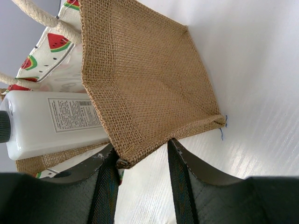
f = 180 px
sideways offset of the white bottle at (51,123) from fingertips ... left by 11.5 cm
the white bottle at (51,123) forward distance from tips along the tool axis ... 5.3 cm
